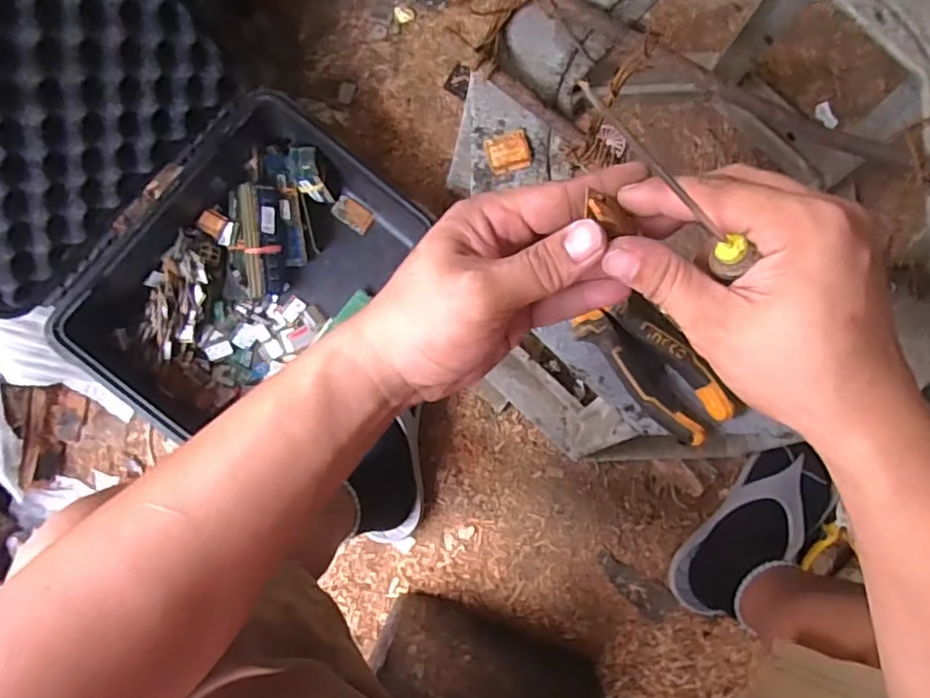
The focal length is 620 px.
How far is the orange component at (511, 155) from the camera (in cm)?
43.3
